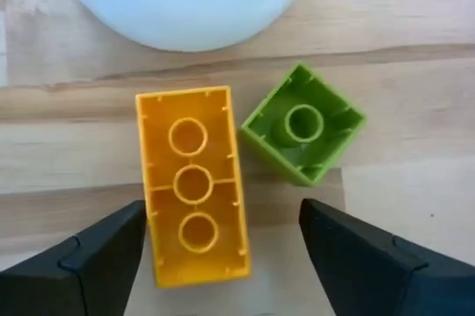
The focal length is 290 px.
Turning the picture a quarter turn clockwise, is the green block @ <303, 134> then above or below the yellow block @ <193, 185>?
below
If image x increased to the left instead, would the x of the green block @ <303, 134> minus the x of the yellow block @ <193, 185> be negative or positive?
negative
